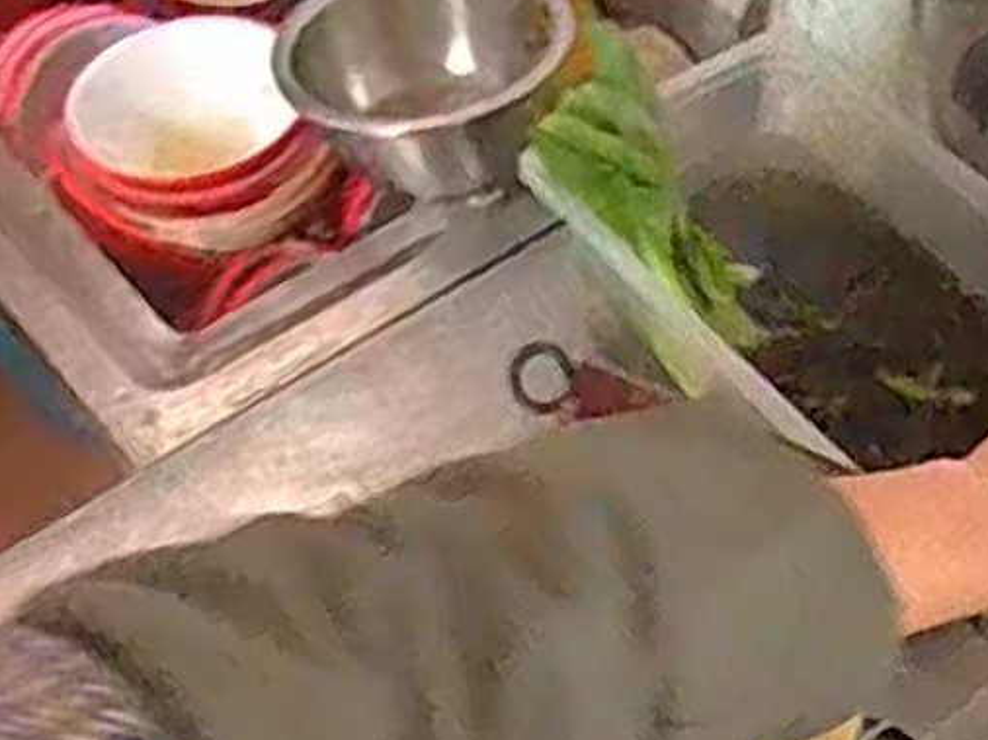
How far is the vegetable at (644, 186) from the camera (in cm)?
80.9
